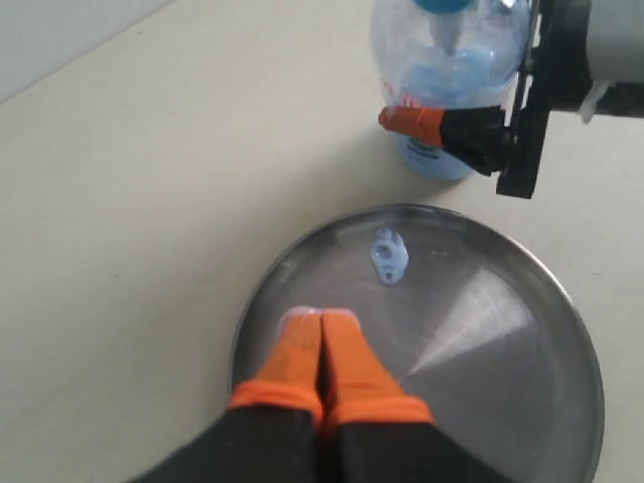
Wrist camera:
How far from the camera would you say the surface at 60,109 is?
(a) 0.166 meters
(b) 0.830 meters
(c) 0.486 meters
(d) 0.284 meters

c

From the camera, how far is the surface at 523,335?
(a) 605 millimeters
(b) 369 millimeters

b

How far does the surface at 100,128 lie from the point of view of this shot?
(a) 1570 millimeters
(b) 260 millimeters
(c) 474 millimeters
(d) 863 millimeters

c

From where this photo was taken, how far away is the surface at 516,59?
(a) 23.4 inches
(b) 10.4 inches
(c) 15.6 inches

b

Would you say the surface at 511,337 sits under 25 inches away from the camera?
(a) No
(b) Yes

b

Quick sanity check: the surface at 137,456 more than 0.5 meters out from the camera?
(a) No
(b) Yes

a

